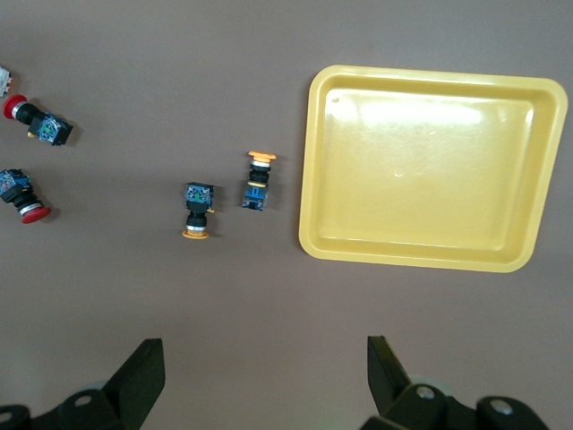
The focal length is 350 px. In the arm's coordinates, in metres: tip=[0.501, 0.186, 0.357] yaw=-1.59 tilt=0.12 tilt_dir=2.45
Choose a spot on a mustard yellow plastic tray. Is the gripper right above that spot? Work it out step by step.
Mustard yellow plastic tray: pixel (428, 165)
Where the gripper would land: (297, 206)
Error right in the image ≈ 0.188 m
Error up in the image ≈ 0.059 m
Image right, in the arm's axes = (cos(yaw), sin(yaw)) = (cos(-1.59), sin(-1.59)) = (-0.019, -1.000)
Image up, in the arm's axes = (-sin(yaw), cos(yaw)) = (1.000, -0.019)
Move = error right × image right + error up × image up = 0.188 × (-0.019, -1.000) + 0.059 × (1.000, -0.019) = (0.055, -0.189) m
New position = tip + move = (0.501, 0.186) + (0.055, -0.189) = (0.556, -0.003) m
Length of the move = √(0.055² + (-0.189)²) = 0.197 m
Lined up (within 0.02 m)? 0.197 ≥ 0.02, so no
